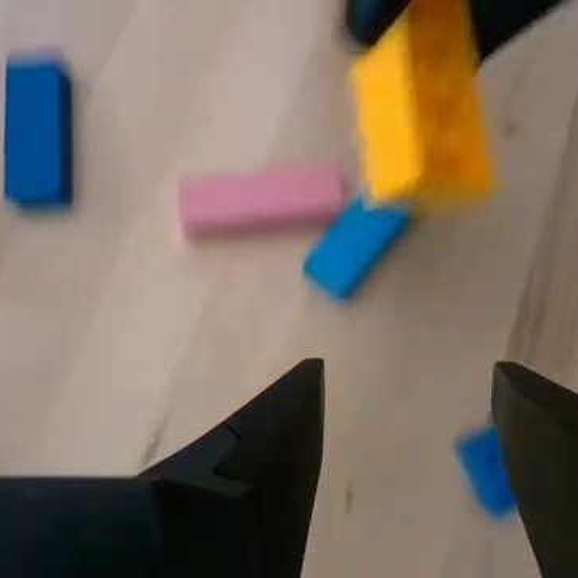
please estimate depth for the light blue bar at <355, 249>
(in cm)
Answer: 23.5 cm
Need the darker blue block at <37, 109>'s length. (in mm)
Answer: 75 mm
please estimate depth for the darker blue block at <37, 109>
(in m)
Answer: 0.236 m
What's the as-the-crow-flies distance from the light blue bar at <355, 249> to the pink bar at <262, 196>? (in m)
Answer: 0.049 m
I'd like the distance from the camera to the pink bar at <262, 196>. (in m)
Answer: 0.237 m
